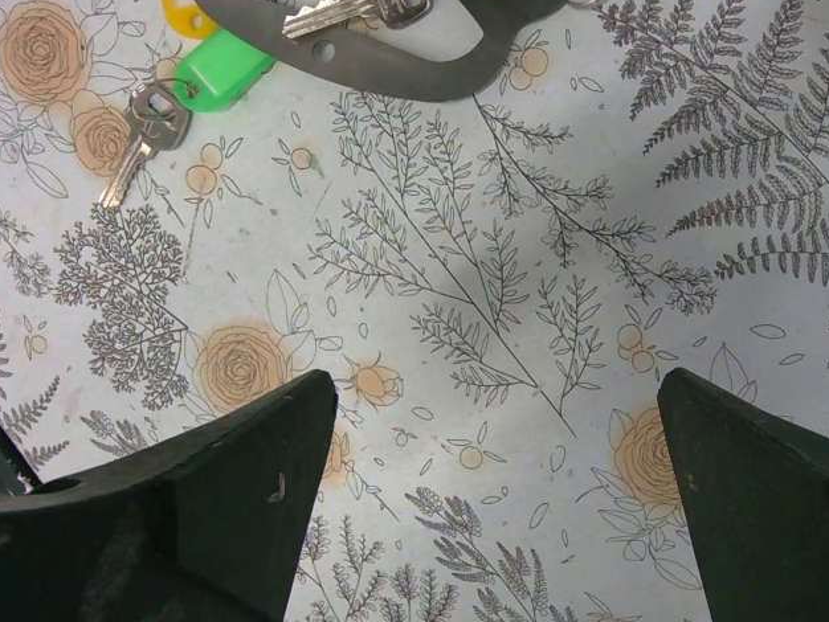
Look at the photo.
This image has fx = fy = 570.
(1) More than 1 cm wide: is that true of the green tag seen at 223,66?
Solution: yes
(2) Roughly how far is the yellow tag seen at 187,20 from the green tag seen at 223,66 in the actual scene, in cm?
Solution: 2.4 cm
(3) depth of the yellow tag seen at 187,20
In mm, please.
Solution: 213 mm
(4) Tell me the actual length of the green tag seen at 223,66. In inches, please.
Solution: 1.3 in
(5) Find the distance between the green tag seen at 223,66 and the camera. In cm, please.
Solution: 21.1 cm
